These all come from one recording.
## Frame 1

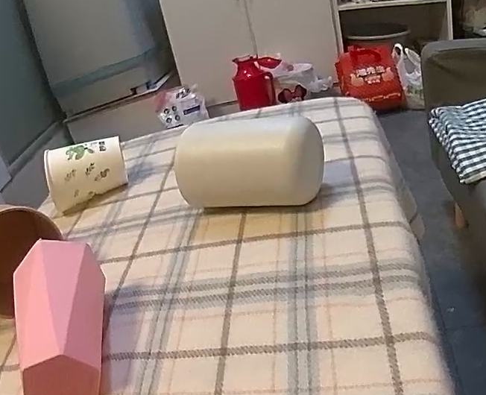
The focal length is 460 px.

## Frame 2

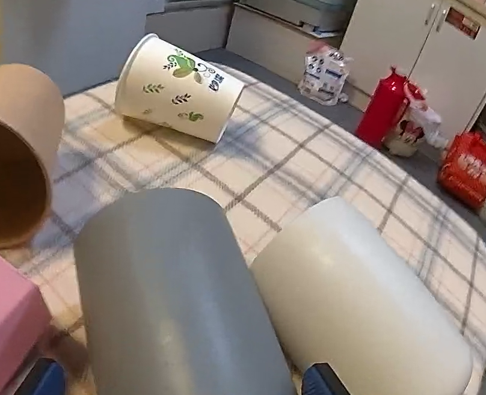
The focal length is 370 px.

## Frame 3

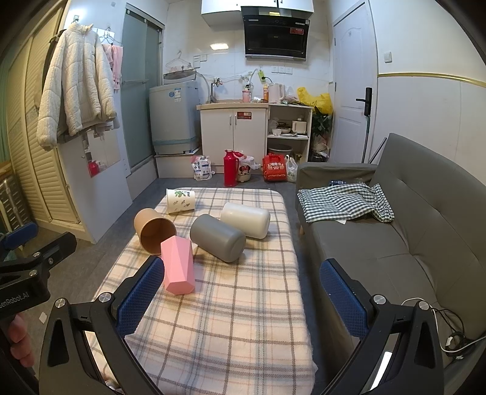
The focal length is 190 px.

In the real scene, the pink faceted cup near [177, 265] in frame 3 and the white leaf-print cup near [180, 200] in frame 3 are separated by 239 mm, point to point.
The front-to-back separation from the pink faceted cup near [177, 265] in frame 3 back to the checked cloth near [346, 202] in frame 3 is 576 mm.
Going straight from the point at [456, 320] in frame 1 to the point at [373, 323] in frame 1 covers 692 mm.
